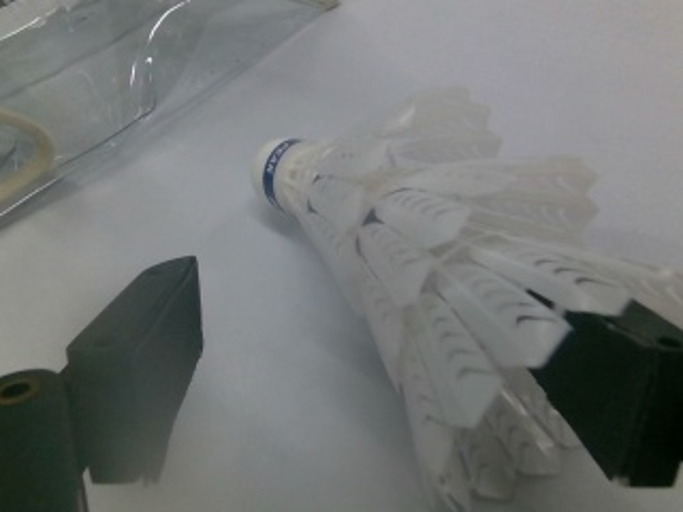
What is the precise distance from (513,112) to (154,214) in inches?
5.85

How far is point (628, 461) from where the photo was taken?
0.220ft

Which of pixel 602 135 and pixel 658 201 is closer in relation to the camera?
pixel 658 201

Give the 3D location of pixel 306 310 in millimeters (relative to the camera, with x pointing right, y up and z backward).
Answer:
(-11, -17, -144)

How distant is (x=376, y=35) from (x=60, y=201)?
17.4 cm

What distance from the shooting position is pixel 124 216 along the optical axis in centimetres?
18.2

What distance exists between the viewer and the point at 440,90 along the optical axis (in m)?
0.204

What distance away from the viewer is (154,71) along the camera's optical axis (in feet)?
0.816

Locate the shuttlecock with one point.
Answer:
(421, 257)

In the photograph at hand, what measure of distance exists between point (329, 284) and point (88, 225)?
0.351 ft

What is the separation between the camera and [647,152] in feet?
0.540

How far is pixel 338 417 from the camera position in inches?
4.80

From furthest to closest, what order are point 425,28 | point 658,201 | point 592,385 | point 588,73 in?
point 425,28 > point 588,73 > point 658,201 > point 592,385

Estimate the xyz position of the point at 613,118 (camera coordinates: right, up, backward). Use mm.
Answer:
(101, 51, -177)

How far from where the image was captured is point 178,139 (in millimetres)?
210

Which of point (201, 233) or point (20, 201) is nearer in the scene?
point (201, 233)

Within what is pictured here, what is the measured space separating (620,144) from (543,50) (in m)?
0.068

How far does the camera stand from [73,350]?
62 millimetres
